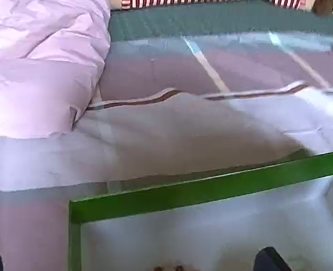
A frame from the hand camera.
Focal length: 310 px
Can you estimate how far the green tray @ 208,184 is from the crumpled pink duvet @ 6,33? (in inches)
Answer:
14.2 in
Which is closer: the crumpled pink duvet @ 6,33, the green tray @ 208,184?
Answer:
The green tray
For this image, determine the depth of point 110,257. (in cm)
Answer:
27.0 cm
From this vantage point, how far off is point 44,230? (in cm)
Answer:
29.3 cm
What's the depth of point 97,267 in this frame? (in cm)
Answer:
26.1 cm
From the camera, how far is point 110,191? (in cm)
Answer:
33.7 cm
